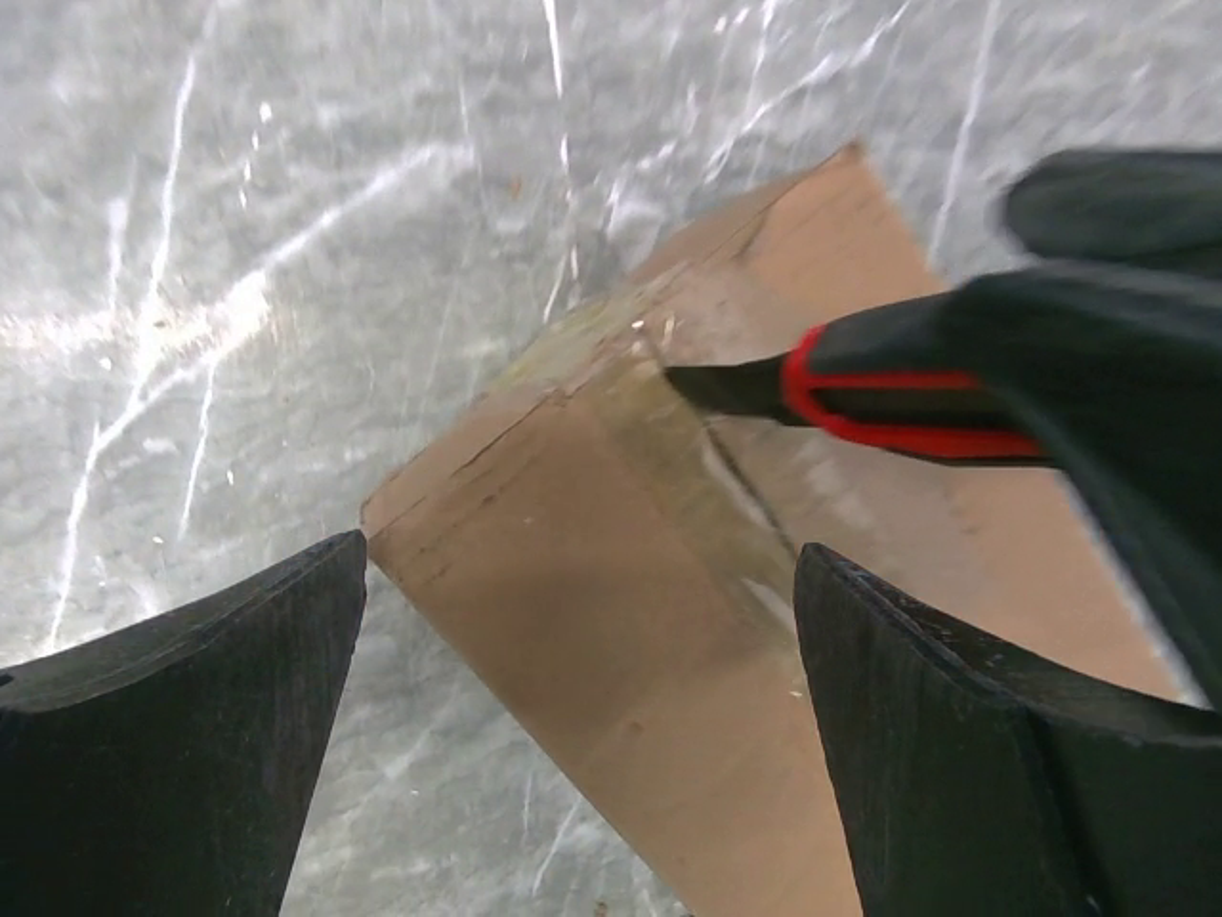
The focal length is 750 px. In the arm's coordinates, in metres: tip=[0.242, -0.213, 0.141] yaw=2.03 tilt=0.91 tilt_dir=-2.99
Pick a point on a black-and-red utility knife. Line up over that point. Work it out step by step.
Black-and-red utility knife: at (867, 381)
Going straight down, the gripper lands at: (546, 538)
Offset right in the image ~ 0.041 m
Offset up in the image ~ 0.033 m
Image right, in the arm's axes = (cos(yaw), sin(yaw)) = (cos(2.03), sin(2.03)) = (-0.443, 0.896)
Image up, in the arm's axes = (-sin(yaw), cos(yaw)) = (-0.896, -0.443)
Move = offset right * image right + offset up * image up = 0.041 * (-0.443, 0.896) + 0.033 * (-0.896, -0.443) = (-0.048, 0.022) m
Target = tip + move = (0.242, -0.213) + (-0.048, 0.022) = (0.194, -0.191) m
Distance to move = sqrt((-0.048)**2 + 0.022**2) = 0.053 m
Lined up to begin with (within 0.02 m)? 0.053 >= 0.02, so no
